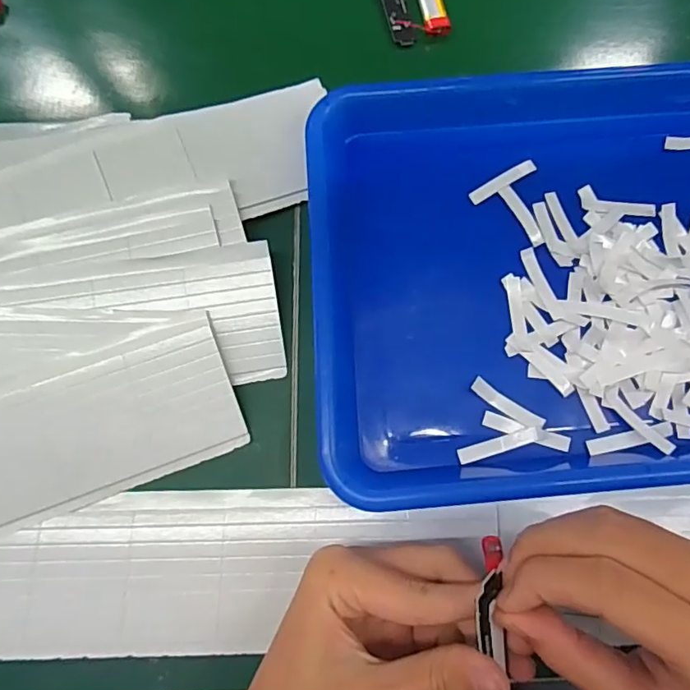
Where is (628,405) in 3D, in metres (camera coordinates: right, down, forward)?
(0.160, 0.034, 0.290)

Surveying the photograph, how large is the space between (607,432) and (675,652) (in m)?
0.14

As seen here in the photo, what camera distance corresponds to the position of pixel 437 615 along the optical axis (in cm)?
21.9

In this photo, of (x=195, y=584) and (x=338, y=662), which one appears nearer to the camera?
(x=338, y=662)

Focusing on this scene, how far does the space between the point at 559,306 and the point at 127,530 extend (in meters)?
0.27

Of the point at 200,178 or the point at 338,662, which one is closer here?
the point at 338,662

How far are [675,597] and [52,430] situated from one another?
0.30 meters

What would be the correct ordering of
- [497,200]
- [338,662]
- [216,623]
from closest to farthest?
[338,662]
[216,623]
[497,200]

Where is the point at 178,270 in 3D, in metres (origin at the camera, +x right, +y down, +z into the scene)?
(-0.094, -0.043, 0.327)

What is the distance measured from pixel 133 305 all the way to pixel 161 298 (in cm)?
1.5

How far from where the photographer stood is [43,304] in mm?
321

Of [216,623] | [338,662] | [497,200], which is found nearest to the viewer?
[338,662]

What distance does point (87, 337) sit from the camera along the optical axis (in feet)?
1.04

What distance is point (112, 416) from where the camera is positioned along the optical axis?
0.32 m

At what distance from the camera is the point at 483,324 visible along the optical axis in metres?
0.31

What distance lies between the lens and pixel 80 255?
327 mm

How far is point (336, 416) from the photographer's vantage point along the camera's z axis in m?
0.29

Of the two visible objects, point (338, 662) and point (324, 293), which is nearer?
point (338, 662)

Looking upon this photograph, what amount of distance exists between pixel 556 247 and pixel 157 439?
0.838 ft

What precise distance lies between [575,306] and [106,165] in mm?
289

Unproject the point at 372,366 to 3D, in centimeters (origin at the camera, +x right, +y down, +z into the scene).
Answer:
(1.7, 1.3, 31.3)

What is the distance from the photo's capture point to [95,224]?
0.33 metres

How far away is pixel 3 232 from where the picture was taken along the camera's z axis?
32.9 centimetres
